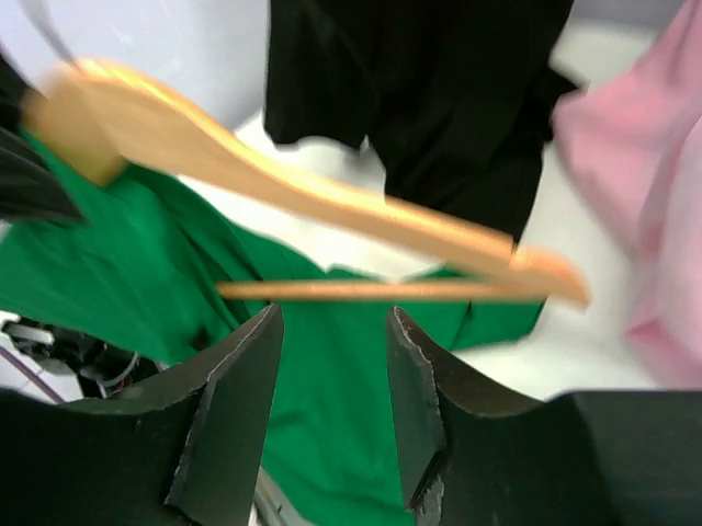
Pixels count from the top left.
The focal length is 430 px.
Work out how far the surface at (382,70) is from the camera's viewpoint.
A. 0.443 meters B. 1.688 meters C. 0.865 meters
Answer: A. 0.443 meters
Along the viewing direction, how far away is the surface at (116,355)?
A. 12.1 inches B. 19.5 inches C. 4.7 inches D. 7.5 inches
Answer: B. 19.5 inches
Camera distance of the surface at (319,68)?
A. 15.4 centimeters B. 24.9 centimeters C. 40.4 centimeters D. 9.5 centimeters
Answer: C. 40.4 centimeters
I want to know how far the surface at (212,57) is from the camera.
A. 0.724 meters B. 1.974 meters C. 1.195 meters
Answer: A. 0.724 meters
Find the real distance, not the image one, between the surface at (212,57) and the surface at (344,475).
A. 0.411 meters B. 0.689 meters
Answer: B. 0.689 meters
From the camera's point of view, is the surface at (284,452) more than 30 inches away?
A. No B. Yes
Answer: A. No
